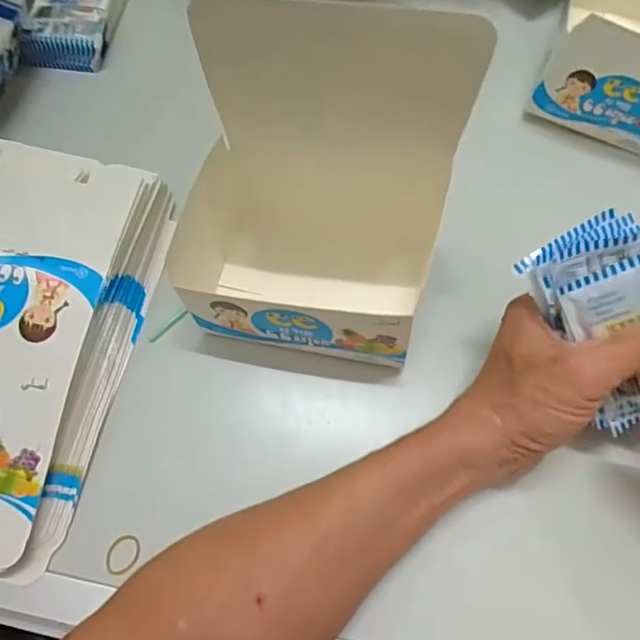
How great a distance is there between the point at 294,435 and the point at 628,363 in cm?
32.3

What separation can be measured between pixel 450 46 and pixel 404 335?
0.494ft

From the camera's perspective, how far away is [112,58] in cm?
51.1

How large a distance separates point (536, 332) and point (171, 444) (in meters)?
0.276

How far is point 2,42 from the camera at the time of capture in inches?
16.27

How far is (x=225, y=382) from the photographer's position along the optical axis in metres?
0.469

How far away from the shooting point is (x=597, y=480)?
0.337 m

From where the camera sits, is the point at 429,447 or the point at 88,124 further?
the point at 88,124

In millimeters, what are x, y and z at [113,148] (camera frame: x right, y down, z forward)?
(-197, -164, 521)

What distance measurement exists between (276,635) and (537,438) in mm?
160

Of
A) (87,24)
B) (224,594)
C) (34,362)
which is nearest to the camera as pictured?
(224,594)

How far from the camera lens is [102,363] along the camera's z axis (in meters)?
0.357

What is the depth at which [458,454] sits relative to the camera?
295 millimetres

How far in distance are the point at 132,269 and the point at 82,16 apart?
25.4cm

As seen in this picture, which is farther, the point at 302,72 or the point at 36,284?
the point at 36,284

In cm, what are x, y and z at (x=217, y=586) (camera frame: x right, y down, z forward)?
(-4.9, 12.7, 26.2)

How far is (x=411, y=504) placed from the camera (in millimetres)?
291

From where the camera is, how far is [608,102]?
0.406 metres

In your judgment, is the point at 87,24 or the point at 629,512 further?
the point at 87,24

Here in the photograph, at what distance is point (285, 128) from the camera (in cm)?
33.3

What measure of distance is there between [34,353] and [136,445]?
0.333 ft

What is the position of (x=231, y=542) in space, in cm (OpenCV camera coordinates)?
(-4.5, 11.2, 27.6)

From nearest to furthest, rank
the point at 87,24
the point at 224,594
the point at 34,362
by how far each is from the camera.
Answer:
the point at 224,594 → the point at 34,362 → the point at 87,24
